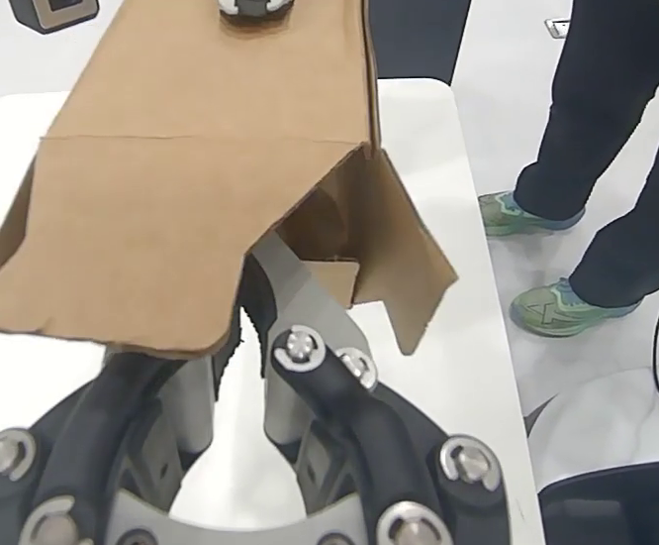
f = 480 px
Find the distance between the spot at pixel (x=441, y=333) and the camera. A rough figure will do.
About 39 cm from the camera.
I want the one farther from the camera, the spot at pixel (x=459, y=247) or the spot at pixel (x=494, y=28).
The spot at pixel (x=494, y=28), I'd say.
How far is the spot at pixel (x=153, y=377) from where the picture was taken? A rough figure will do.
Depth: 8 cm.
I'd like to know the distance between the spot at pixel (x=112, y=399) and the spot at pixel (x=494, y=28). A rough figure will do.
That's roughly 210 cm.
Tell me how far into the scene the spot at pixel (x=216, y=523) sits, measured from the camera. A rough figure will do.
About 32 cm from the camera.
